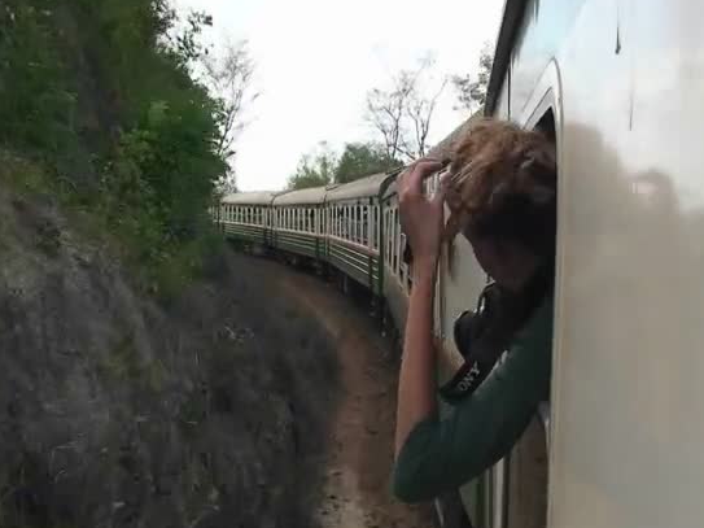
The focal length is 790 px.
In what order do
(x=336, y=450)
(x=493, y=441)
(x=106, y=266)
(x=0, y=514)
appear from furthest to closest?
(x=336, y=450) → (x=106, y=266) → (x=0, y=514) → (x=493, y=441)

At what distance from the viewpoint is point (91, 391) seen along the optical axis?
4959 millimetres

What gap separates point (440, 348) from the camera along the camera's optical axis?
5.32 m

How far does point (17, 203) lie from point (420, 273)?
15.7 feet

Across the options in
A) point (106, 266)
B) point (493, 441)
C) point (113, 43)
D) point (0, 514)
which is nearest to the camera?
point (493, 441)

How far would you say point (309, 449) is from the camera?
8.59m

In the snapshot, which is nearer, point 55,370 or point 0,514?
point 0,514

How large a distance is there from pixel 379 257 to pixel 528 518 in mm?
10036

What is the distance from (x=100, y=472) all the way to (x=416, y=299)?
3.45 metres

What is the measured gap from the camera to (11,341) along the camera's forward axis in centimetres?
457

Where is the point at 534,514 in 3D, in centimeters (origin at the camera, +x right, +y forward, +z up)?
(56, 243, -77)

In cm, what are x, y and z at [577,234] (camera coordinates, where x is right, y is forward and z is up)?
(43, 149, 6)

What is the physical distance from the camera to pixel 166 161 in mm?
9825

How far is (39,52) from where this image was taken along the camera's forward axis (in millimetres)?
7723

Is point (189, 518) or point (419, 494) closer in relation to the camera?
point (419, 494)

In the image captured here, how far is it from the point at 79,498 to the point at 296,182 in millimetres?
55569

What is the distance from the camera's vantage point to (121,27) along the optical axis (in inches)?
440

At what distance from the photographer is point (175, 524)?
5176 millimetres

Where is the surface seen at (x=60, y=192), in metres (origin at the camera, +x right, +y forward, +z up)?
(-2.56, 7.02, 0.63)

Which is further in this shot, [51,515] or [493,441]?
[51,515]

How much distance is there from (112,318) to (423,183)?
444cm

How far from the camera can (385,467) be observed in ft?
27.1

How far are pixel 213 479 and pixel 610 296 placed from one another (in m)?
5.15
